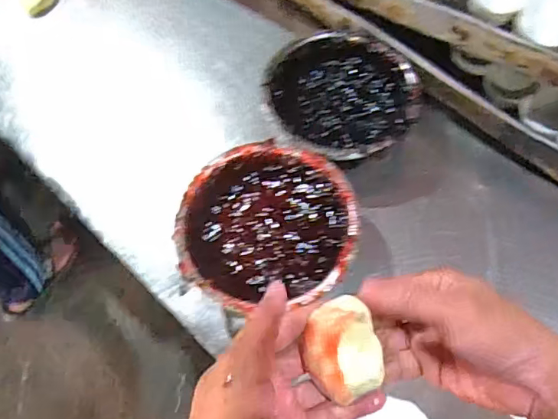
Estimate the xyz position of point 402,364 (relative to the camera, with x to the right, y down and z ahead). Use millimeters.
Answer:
(86, 108, 348)

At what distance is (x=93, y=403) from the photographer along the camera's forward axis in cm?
137.2

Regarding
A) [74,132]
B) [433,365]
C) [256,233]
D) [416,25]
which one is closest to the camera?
[433,365]

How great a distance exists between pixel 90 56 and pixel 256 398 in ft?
1.944

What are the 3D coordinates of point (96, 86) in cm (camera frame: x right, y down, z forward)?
(-24.0, -16.3, 70.2)

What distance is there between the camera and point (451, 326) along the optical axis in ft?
0.962

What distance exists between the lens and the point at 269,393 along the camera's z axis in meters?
0.288

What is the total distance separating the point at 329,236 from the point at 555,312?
25.5 cm

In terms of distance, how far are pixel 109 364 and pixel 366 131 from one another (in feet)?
3.547

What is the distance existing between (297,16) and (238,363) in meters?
0.625

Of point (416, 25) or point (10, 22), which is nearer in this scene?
point (416, 25)

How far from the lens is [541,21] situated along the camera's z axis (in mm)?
601

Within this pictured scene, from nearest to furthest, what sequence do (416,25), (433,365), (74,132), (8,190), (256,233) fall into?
(433,365) < (256,233) < (416,25) < (74,132) < (8,190)

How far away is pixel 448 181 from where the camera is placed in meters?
0.592

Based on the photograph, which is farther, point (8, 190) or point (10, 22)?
point (8, 190)

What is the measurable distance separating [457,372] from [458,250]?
24.9cm

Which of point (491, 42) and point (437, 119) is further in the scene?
point (437, 119)

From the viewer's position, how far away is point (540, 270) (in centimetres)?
53.0

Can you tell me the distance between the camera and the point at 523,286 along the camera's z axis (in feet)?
1.739

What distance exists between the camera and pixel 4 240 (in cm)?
131.1

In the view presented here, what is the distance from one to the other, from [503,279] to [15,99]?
0.640m

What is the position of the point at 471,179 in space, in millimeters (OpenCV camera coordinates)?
(229, -35, 585)

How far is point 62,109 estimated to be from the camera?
68.8 centimetres
